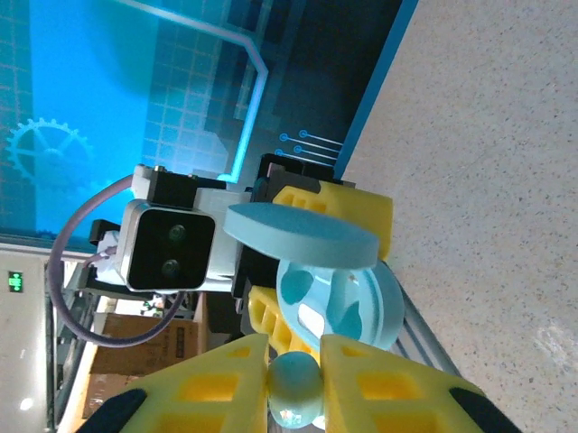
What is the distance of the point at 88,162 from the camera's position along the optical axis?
27.84 inches

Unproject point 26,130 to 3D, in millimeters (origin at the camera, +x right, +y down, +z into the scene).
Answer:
(-493, -168, 654)

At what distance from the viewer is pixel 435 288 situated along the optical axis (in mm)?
453

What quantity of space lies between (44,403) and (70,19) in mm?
6268

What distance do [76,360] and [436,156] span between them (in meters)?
6.69

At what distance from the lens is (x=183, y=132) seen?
71.5cm

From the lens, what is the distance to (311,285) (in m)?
0.14

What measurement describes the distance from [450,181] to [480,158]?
0.05 m

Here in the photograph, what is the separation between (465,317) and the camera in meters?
0.40

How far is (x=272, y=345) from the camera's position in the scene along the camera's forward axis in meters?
0.16

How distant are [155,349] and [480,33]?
204.7cm

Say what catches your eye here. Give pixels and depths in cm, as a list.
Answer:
- tiny light teal earbud (293, 392): 8.2 cm

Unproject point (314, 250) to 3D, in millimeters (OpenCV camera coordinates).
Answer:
(7, 8, 95)

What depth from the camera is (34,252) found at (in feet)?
2.48

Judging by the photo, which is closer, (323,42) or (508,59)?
(508,59)

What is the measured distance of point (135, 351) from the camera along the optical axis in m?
1.91

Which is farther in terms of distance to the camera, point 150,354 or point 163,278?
point 150,354
